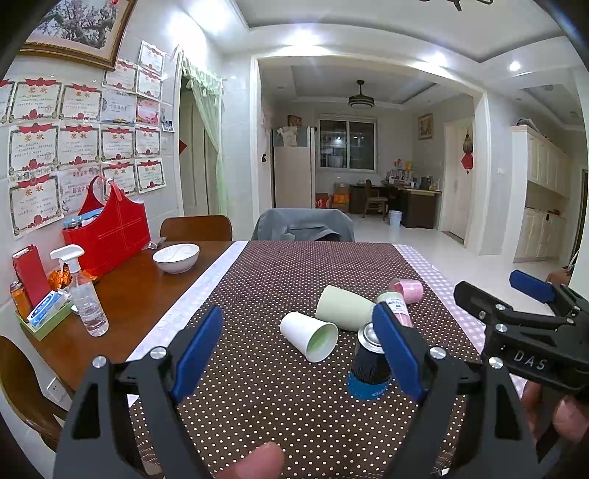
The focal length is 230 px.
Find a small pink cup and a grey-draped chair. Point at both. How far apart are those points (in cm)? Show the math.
Small pink cup: at (408, 289), depth ≈ 46.1 cm
Grey-draped chair: at (304, 225), depth ≈ 114.0 cm
Difference across the image ≈ 29.3 cm
Depth difference = 114.0 - 46.1 = 67.9 cm
Straight-line distance = √(difference across the image² + depth difference²) = √(29.3² + 67.9²) = 74.0 cm
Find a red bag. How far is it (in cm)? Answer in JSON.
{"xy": [109, 236], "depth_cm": 65.2}
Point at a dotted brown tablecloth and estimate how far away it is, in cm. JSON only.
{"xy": [258, 387], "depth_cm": 29.4}
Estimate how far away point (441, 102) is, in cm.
301.1
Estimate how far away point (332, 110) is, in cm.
425.5
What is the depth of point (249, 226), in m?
2.683
